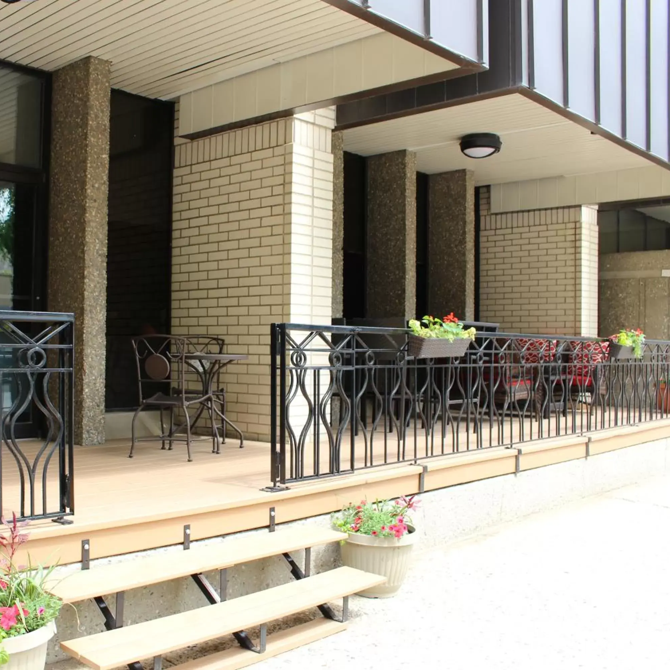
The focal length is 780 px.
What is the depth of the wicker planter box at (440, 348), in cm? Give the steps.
Opposite edges: (407, 346), (467, 349)
Real size ≈ 37.8 cm
Size in the image = √((467 − 407)² + (349 − 346)²) = 60 px
Distance from the camera = focal length × real size ÷ size in the image = 780 × 37.8 ÷ 60 = 491.4 cm
